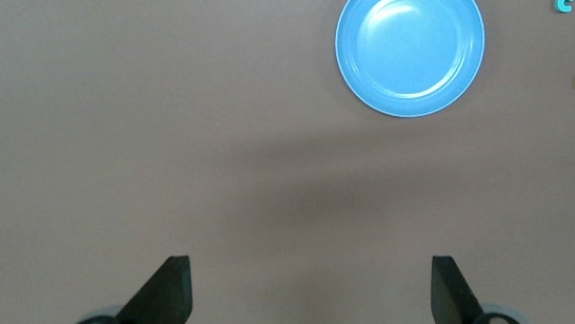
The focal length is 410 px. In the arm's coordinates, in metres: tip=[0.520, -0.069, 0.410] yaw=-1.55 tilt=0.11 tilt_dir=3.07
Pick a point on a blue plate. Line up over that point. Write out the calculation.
Blue plate: pixel (411, 29)
Spot straight below the gripper: (333, 96)
Gap right in the picture ≈ 0.106 m
Gap up in the picture ≈ 0.089 m
Picture right, in the arm's axes = (cos(yaw), sin(yaw)) = (cos(-1.55), sin(-1.55)) = (0.021, -1.000)
Picture up, in the arm's axes = (-sin(yaw), cos(yaw)) = (1.000, 0.021)
Move = gap right * picture right + gap up * picture up = 0.106 * (0.021, -1.000) + 0.089 * (1.000, 0.021) = (0.091, -0.104) m
New position = tip + move = (0.520, -0.069) + (0.091, -0.104) = (0.611, -0.173) m
Length of the move = sqrt(0.091^2 + (-0.104)^2) = 0.138 m
Lined up before the move (within 0.02 m)? 0.138 >= 0.02, so no
